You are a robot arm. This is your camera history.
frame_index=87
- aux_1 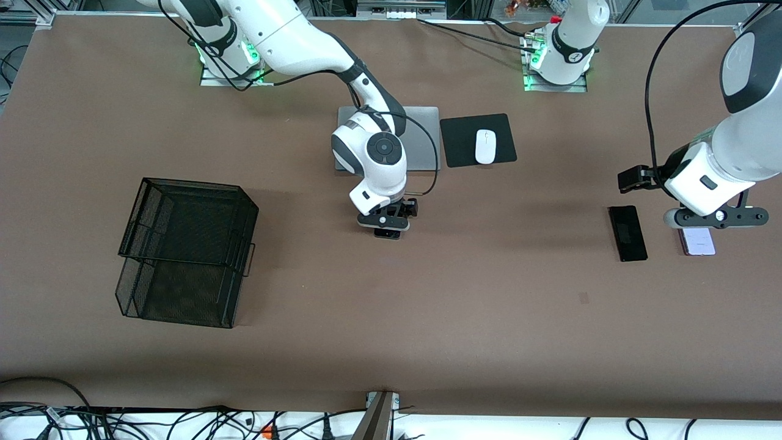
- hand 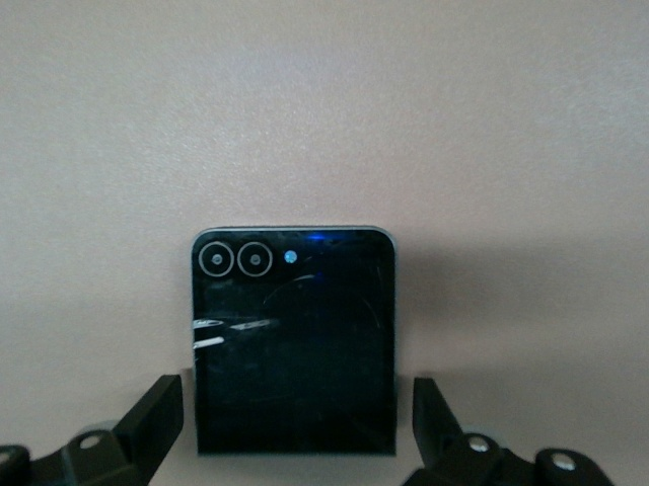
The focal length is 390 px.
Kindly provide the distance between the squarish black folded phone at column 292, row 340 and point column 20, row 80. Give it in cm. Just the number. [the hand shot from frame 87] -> 14.0
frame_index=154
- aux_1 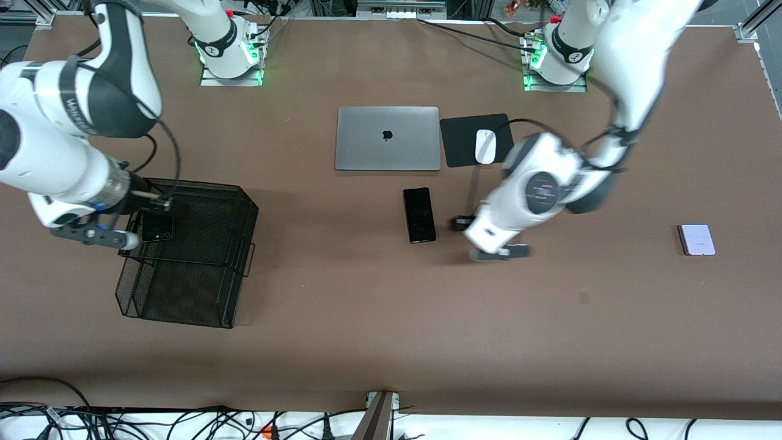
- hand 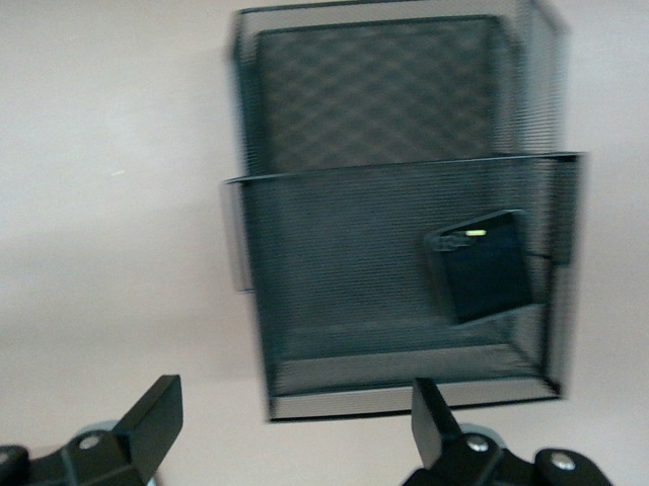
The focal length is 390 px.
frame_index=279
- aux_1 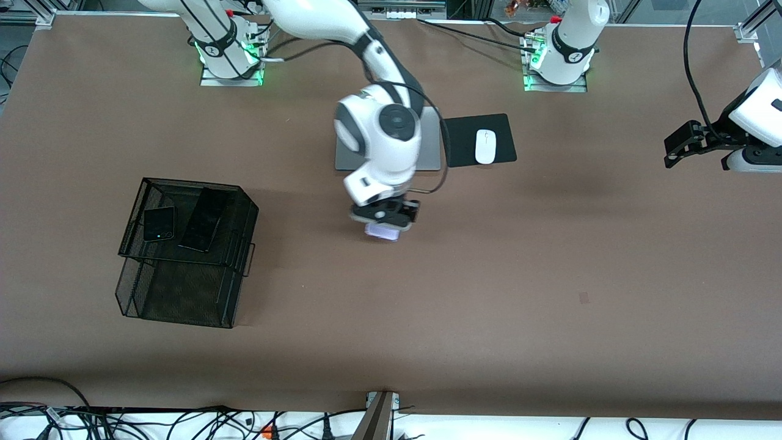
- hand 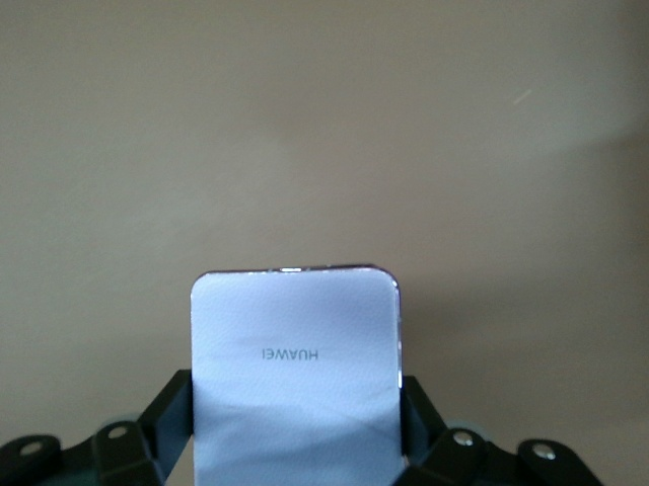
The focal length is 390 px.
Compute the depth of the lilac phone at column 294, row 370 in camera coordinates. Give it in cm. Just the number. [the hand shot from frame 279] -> 13.9
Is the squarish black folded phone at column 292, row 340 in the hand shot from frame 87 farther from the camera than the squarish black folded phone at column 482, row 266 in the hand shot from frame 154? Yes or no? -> no
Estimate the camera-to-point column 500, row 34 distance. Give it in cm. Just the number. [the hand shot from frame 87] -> 14.1
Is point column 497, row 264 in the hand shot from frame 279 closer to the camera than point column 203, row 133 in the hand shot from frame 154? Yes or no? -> yes
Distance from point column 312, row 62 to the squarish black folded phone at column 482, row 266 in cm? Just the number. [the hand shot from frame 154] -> 25.8
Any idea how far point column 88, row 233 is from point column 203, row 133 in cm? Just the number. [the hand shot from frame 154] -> 17.2
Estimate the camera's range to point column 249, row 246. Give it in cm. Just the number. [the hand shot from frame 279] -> 29.1
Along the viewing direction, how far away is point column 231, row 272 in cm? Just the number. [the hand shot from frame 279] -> 14.6
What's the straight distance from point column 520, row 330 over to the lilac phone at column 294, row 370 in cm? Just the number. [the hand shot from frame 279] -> 22.4
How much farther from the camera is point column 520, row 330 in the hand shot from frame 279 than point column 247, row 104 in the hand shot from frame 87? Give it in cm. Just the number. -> 15.1
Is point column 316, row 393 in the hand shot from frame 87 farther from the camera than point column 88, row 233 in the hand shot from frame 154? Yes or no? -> no
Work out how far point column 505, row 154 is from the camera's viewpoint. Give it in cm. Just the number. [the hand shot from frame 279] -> 30.2
